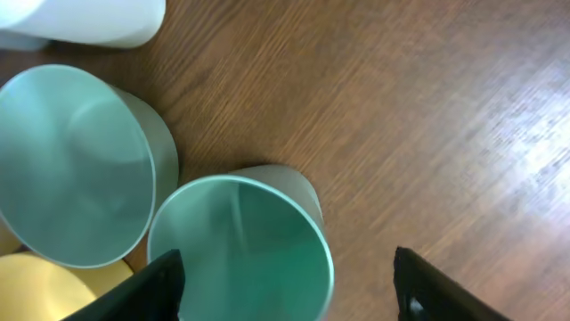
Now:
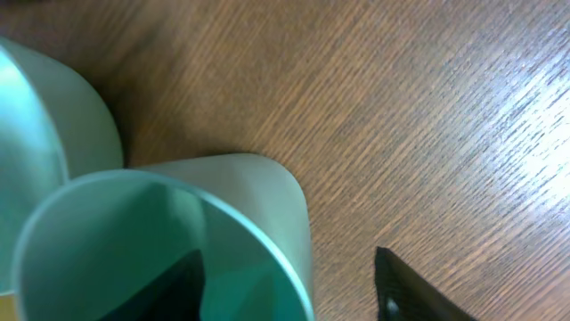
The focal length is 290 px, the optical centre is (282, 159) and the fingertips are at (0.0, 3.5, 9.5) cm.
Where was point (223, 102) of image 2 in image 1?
[256, 127]
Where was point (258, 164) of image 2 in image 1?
[286, 173]
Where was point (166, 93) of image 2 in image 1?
[213, 119]
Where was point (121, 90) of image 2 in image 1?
[178, 117]
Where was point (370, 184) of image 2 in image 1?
[365, 188]
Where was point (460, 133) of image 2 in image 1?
[430, 151]
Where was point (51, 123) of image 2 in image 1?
[146, 140]
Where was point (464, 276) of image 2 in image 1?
[436, 257]
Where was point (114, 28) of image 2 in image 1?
[175, 71]
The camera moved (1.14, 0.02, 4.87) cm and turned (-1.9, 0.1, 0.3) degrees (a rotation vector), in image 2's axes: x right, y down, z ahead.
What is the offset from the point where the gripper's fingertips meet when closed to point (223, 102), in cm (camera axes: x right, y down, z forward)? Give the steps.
Same point in image 1: (256, 127)
Lens distortion: small
Without the rotation = (256, 127) rotated by (1.9, -0.1, -0.3) degrees = (255, 117)
Shift in x = 255 - 223 = 32 px
Pixels from centre = 255 - 282 = -27 px
Depth = (focal length · move right - pixels from centre · move ahead) / shift = (290 · 1.14 - (-27) · 4.87) / 32 = (330.6 - (-131.49)) / 32 = 462.09 / 32 = 14.4 cm
Right of the camera = (x - centre x) · depth / focal length = (223 - 282) · 14.4 / 290 = -2.9 cm
Down from the camera = (y - centre y) · depth / focal length = (102 - 159) · 14.4 / 290 = -2.8 cm
Offset = (right, down, depth) - fingertips = (-2.9, -2.8, 14.4) - (0.0, 3.5, 9.5) = (-2.9, -6.3, 4.9) cm
Would closing now pinch that exact spot? no
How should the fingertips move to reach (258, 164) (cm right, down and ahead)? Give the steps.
Same point in image 1: (286, 173)
Lens distortion: small
Without the rotation = (286, 173) rotated by (1.9, -0.1, -0.3) degrees = (286, 163)
Shift in x = 286 - 258 = 28 px
Pixels from centre = 286 - 282 = 4 px
Depth = (focal length · move right - pixels from centre · move ahead) / shift = (290 · 1.14 - 4 · 4.87) / 28 = (330.6 - 19.48) / 28 = 311.12 / 28 = 11.1 cm
Right of the camera = (x - centre x) · depth / focal length = (258 - 282) · 11.1 / 290 = -0.9 cm
Down from the camera = (y - centre y) · depth / focal length = (164 - 159) · 11.1 / 290 = 0.2 cm
Offset = (right, down, depth) - fingertips = (-0.9, 0.2, 11.1) - (0.0, 3.5, 9.5) = (-0.9, -3.3, 1.6) cm
Would closing now pinch that exact spot? no
